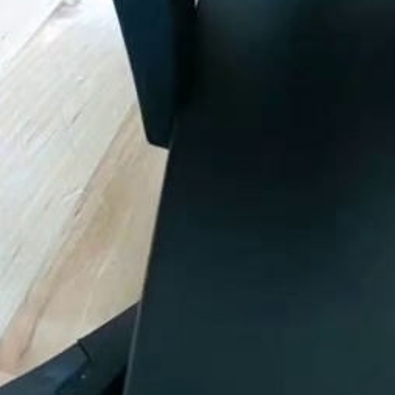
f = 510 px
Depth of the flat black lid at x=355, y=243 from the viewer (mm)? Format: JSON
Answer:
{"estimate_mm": 66}
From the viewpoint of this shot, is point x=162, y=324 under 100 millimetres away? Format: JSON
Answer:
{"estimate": true}
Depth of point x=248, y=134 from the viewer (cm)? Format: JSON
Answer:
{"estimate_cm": 8.1}
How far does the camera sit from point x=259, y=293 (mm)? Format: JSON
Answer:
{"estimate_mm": 64}
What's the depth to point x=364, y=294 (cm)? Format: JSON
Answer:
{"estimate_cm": 6.2}
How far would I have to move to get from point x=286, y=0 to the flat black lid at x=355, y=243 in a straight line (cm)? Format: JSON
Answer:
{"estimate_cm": 5.7}
